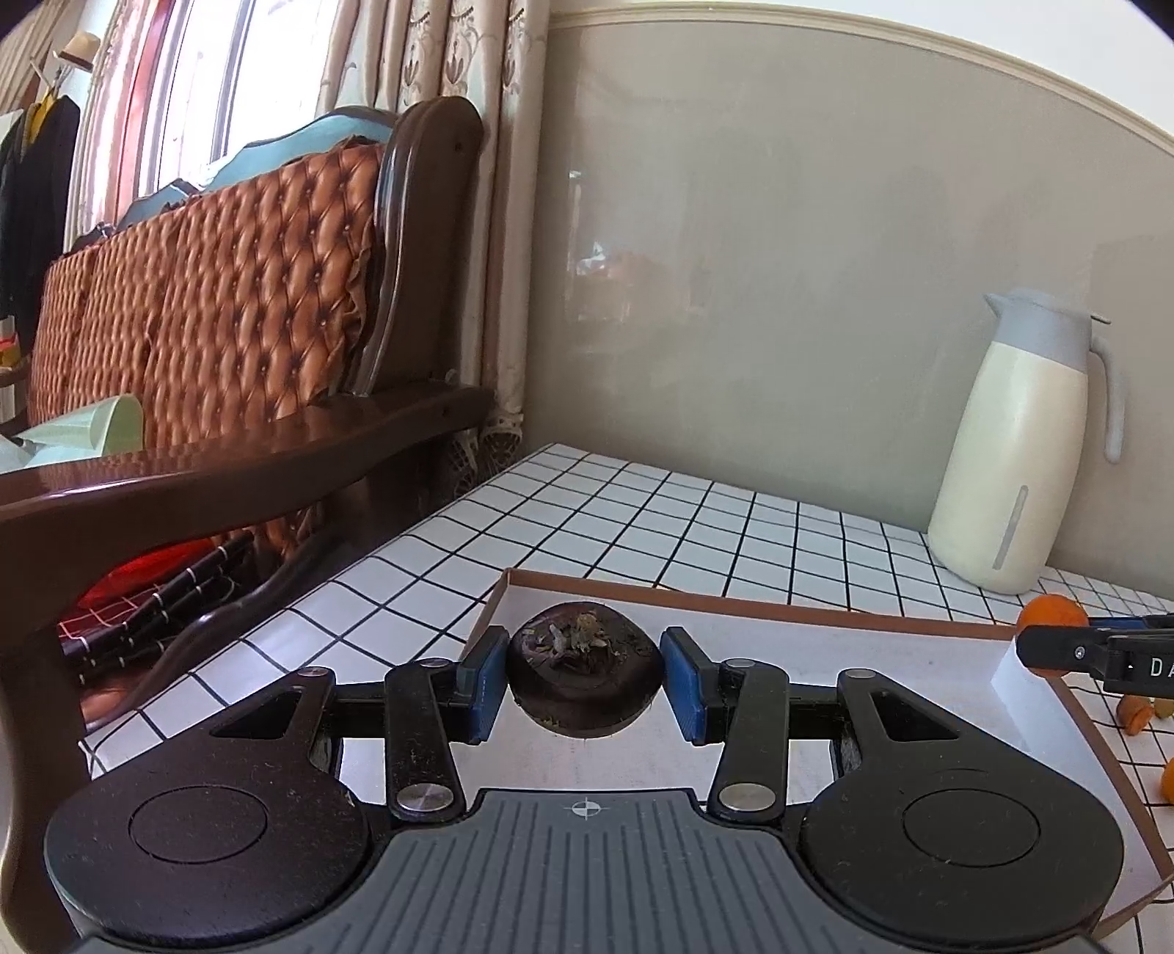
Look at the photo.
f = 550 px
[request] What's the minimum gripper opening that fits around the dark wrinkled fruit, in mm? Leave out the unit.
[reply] 36
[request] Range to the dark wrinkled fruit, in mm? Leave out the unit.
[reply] 126
